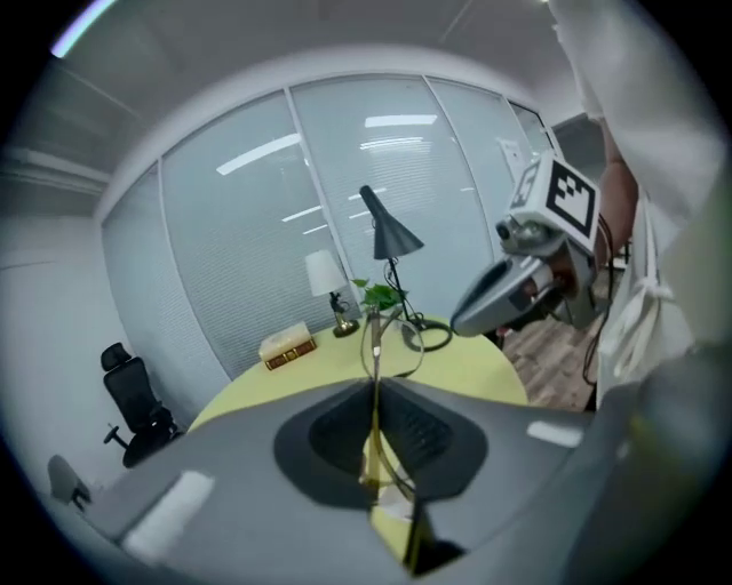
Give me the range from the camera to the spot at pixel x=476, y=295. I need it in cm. 18.2 centimeters
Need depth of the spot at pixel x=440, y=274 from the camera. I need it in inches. 43.4 inches
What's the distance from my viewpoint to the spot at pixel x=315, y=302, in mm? 996 millimeters
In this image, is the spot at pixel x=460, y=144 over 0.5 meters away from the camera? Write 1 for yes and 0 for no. 1
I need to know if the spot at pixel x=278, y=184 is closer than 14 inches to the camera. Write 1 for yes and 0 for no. 0
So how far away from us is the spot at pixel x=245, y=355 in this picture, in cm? 97.0 centimeters
